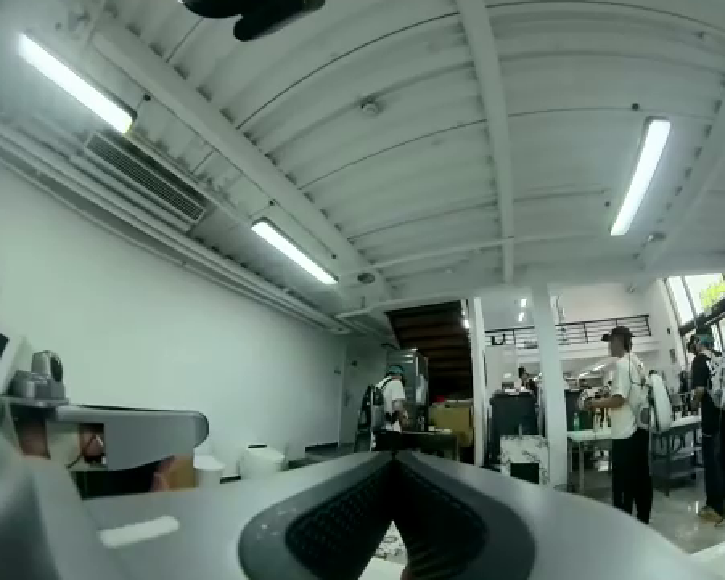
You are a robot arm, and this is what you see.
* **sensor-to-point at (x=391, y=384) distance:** 7.4 ft
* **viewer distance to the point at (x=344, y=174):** 6.3 ft
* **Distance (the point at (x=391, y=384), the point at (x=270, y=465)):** 5.5 ft
